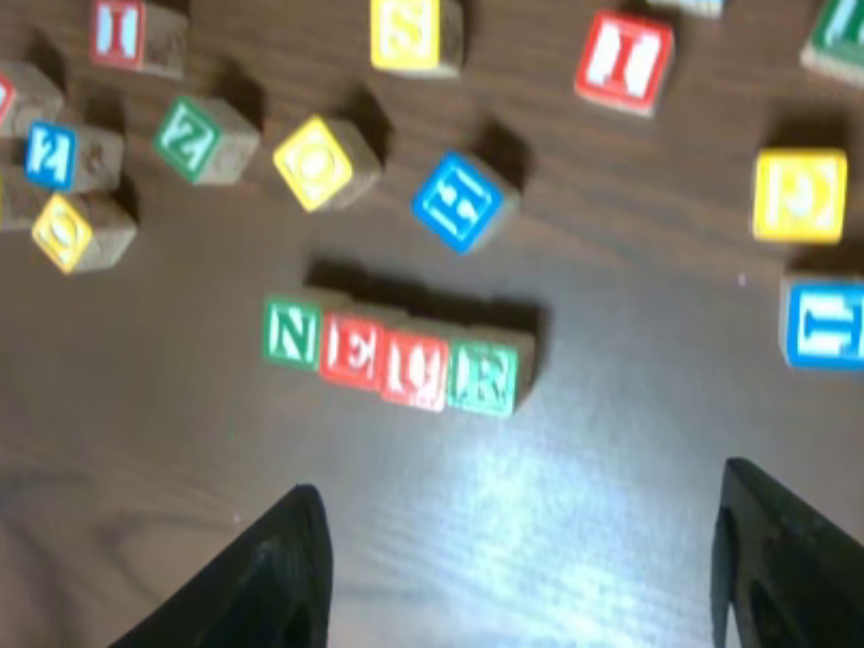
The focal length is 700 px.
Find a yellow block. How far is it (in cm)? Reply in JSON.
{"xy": [800, 172], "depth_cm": 24.8}
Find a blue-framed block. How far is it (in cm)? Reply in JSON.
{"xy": [830, 307], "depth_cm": 25.1}
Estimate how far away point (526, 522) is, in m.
0.328
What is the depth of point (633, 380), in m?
0.305
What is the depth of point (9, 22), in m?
0.376
